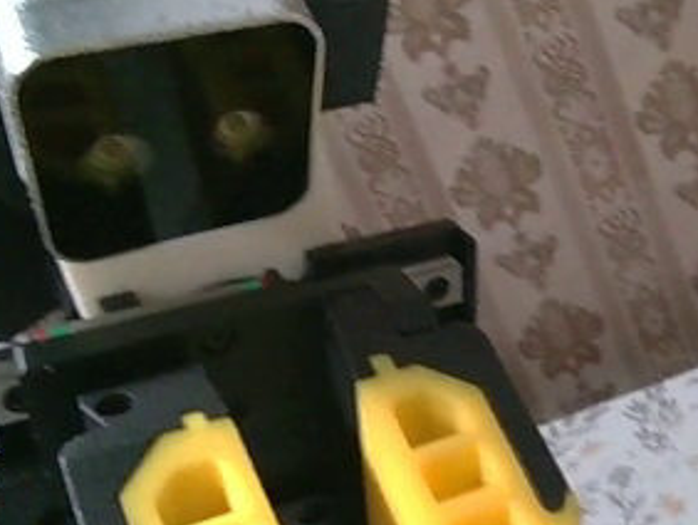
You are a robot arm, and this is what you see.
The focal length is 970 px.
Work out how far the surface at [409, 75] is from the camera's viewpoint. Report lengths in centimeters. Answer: Approx. 66.6 cm.
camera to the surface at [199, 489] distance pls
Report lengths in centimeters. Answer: Approx. 14.7 cm.
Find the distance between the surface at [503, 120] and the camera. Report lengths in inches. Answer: Approx. 26.5 in.
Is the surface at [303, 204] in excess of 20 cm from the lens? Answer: No.
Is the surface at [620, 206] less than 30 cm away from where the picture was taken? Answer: No.
